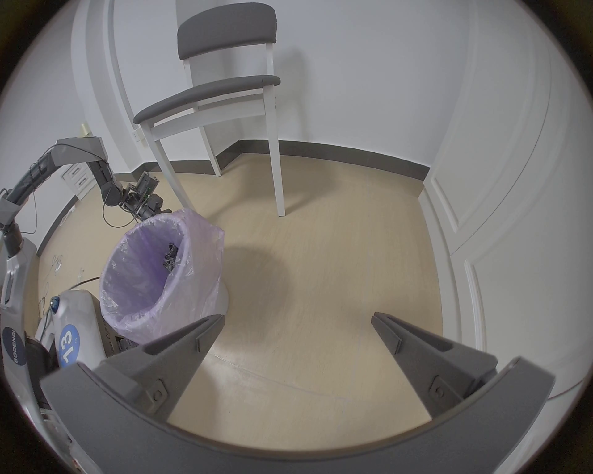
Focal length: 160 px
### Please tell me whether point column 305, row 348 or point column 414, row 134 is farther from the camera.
point column 414, row 134

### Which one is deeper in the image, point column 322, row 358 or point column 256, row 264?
point column 256, row 264

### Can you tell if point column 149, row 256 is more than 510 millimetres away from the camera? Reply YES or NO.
NO

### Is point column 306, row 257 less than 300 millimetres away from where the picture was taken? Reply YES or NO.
NO

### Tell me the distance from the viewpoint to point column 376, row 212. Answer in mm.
roughly 598 millimetres

